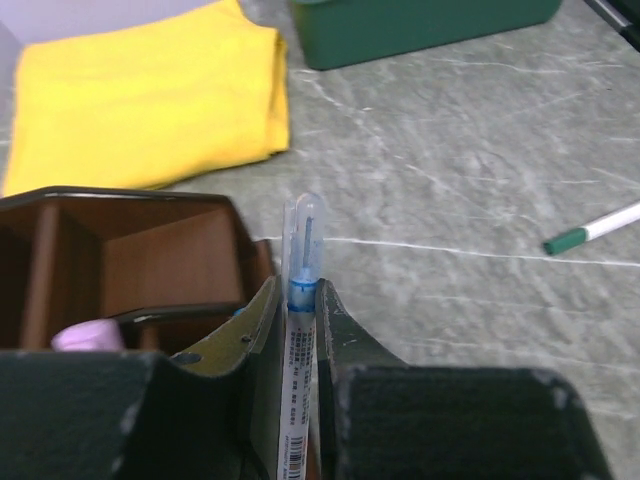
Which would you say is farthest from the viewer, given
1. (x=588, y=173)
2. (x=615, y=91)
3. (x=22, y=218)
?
(x=615, y=91)

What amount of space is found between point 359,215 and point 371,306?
8.3 cm

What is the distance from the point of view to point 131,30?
476mm

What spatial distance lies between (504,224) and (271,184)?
206 millimetres

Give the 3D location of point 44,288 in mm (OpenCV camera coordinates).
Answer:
(-132, 22, 186)

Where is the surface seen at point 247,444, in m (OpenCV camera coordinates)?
(-0.013, 0.036, 0.069)

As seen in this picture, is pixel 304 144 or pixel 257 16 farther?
pixel 257 16

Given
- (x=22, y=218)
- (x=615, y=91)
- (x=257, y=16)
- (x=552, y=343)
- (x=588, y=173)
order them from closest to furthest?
1. (x=22, y=218)
2. (x=552, y=343)
3. (x=588, y=173)
4. (x=615, y=91)
5. (x=257, y=16)

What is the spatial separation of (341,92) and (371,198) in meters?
0.143

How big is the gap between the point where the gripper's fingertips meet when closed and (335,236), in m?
0.185

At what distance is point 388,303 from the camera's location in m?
0.297

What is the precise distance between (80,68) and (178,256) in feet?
1.130

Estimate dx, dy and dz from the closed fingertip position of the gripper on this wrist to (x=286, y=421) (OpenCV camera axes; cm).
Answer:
(-0.7, 5.2, 0.1)

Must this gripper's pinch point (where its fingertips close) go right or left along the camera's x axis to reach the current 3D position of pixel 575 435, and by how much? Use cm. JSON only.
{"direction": "right", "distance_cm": 2.6}

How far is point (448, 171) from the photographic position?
350 millimetres

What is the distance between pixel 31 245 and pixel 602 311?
0.374 metres

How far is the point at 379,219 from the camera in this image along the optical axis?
33.4 centimetres

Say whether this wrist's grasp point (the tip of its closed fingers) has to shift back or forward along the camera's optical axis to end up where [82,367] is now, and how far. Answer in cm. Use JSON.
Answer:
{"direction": "back", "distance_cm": 11.5}

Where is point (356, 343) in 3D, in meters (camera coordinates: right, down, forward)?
(0.008, 0.023, 0.088)

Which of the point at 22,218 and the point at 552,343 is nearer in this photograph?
the point at 22,218

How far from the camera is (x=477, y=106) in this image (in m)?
0.384

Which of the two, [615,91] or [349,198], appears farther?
[615,91]

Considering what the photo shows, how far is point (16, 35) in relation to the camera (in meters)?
0.539

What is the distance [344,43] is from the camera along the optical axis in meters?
0.407

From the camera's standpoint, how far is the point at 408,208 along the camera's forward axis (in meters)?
0.336

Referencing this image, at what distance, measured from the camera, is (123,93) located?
41.7 cm

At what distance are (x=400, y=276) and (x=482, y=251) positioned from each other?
0.224ft
